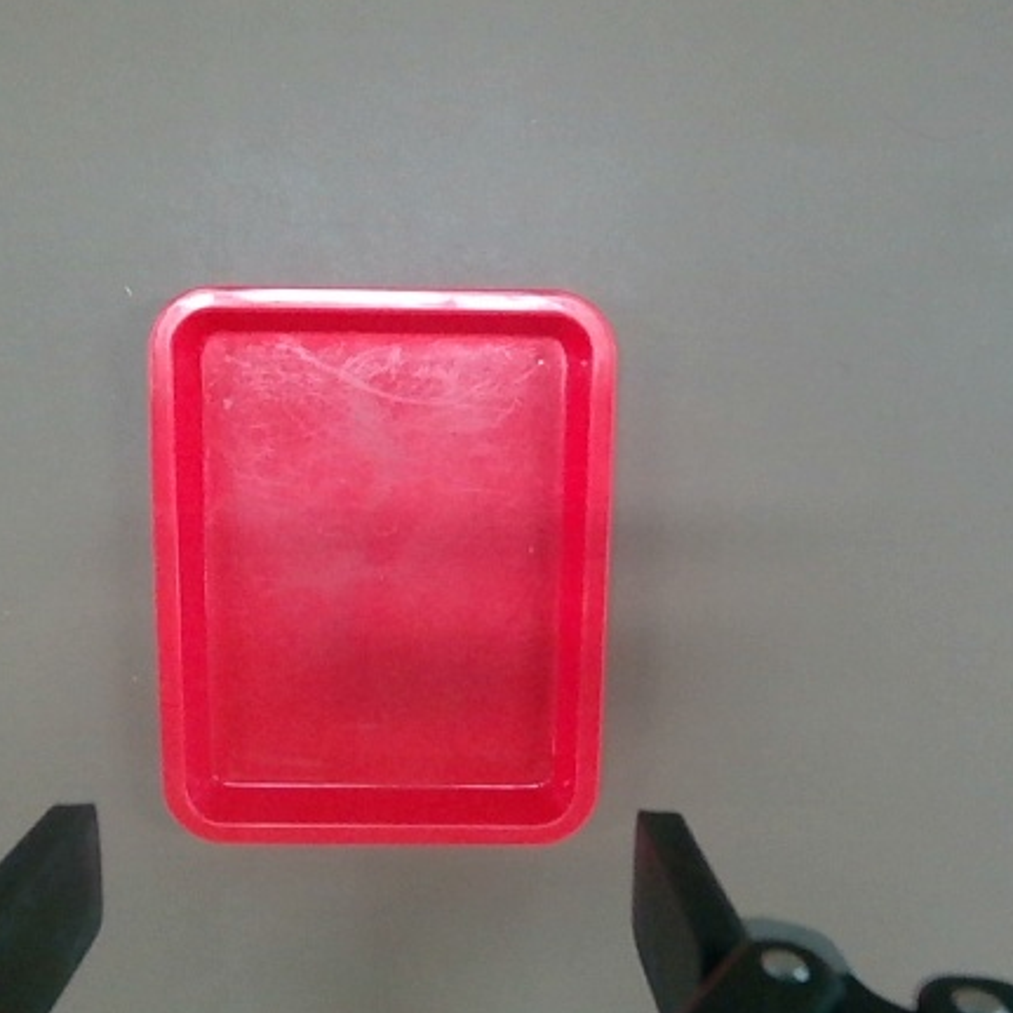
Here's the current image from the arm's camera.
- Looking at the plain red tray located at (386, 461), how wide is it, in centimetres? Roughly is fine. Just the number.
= 26
